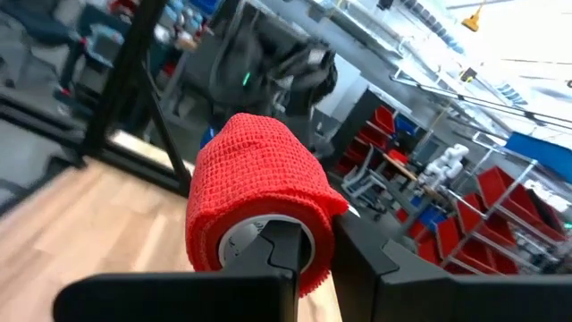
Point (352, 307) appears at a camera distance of 7 cm.
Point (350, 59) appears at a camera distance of 484 cm.
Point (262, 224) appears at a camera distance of 9 cm.
